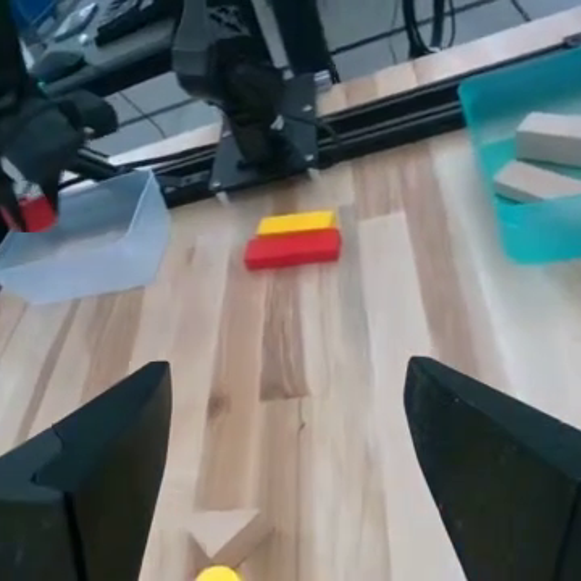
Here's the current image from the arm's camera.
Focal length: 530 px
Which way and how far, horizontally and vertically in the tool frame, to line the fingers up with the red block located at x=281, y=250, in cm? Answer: Aligning the claw with the red block located at x=281, y=250 in gripper coordinates takes 2.9 cm to the right and 8.0 cm down.
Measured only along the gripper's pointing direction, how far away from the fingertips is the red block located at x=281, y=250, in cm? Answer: Still 37.9 cm.
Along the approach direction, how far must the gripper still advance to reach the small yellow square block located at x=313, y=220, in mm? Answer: Still 403 mm.
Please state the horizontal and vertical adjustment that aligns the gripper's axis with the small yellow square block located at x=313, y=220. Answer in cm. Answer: Shift 6.1 cm to the right and 5.6 cm down.
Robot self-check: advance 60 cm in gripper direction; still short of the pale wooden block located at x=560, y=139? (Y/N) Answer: N
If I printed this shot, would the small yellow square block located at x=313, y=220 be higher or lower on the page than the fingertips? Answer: The small yellow square block located at x=313, y=220 is higher in the shot.
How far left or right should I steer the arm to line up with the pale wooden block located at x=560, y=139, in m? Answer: Best guess: 0.260 m to the right.
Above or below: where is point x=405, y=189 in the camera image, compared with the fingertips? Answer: Point x=405, y=189 appears above the fingertips in the camera image.
